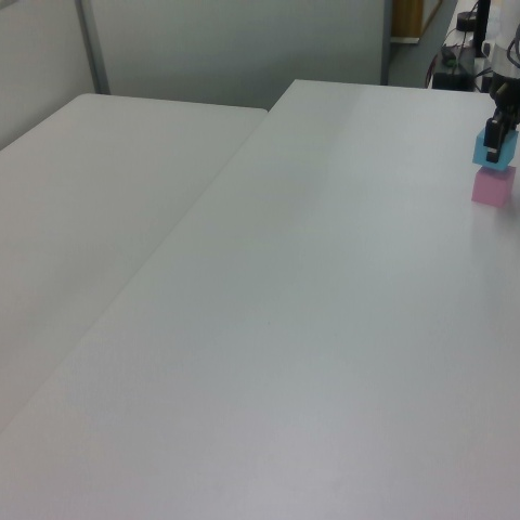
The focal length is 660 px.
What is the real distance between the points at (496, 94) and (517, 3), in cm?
16.9
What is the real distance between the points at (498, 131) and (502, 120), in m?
0.028
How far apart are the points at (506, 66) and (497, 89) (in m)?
0.052
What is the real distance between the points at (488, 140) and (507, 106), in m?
0.069
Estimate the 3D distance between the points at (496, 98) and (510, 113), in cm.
4.4
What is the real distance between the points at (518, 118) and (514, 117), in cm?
4.7
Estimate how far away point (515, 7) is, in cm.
109.7
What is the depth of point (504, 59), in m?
1.157
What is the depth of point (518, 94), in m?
1.189
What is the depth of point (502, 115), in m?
1.221
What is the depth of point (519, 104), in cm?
120.2
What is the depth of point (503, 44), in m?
1.148
